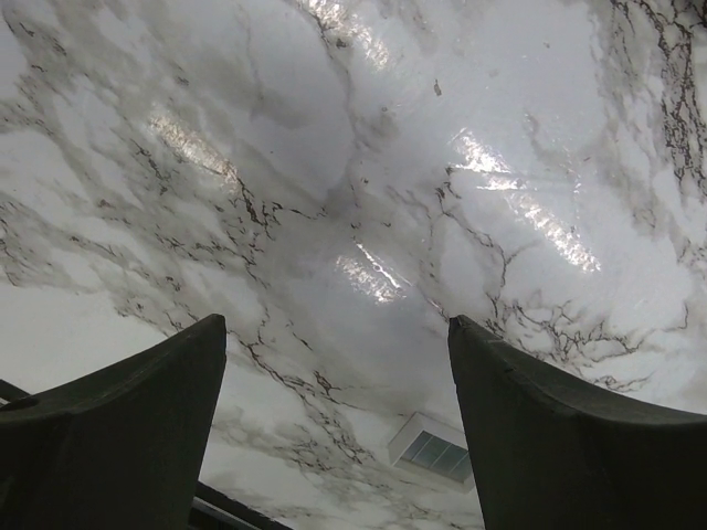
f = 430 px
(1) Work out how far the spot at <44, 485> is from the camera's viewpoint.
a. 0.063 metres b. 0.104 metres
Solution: a
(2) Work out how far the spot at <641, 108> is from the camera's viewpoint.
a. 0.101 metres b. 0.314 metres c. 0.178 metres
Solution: c
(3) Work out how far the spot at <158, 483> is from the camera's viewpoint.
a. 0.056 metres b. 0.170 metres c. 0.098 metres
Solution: c
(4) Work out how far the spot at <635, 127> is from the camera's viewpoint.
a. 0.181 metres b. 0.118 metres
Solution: a
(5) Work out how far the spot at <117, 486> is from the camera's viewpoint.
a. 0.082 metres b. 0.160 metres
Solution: a
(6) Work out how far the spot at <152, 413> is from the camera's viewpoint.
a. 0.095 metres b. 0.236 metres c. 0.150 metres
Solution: a
